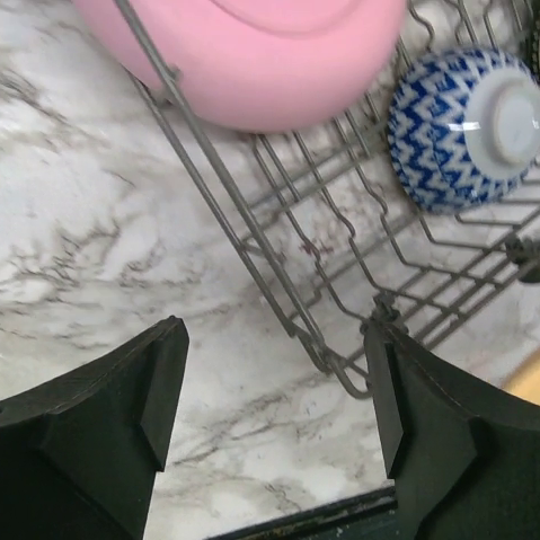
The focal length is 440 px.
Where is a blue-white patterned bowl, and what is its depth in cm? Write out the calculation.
Pixel: (468, 125)
Edge pixels: (454, 49), (483, 203)
Apparent size = sqrt((483 - 454)^2 + (203 - 49)^2) = 157 px
Physical size ≈ 9.9 cm
Depth = focal length * physical size / apparent size = 440 * 9.9 / 157 = 27.7 cm
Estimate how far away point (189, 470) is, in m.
0.30
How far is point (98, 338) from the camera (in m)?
0.26
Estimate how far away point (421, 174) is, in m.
0.29
